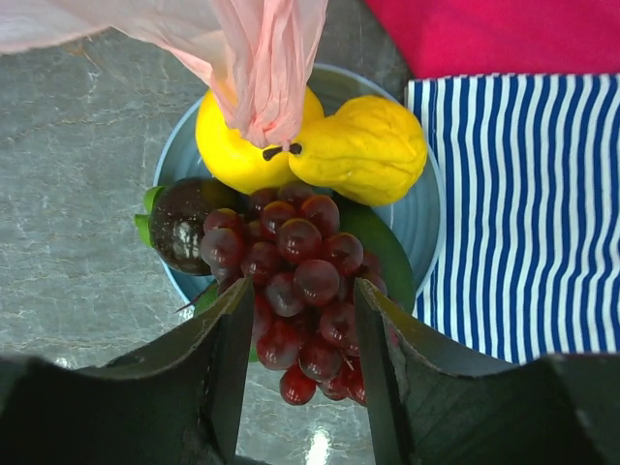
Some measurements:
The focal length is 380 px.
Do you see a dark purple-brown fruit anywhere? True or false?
True
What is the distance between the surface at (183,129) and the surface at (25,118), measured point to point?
14.1 cm
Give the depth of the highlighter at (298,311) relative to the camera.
Highlighter not visible
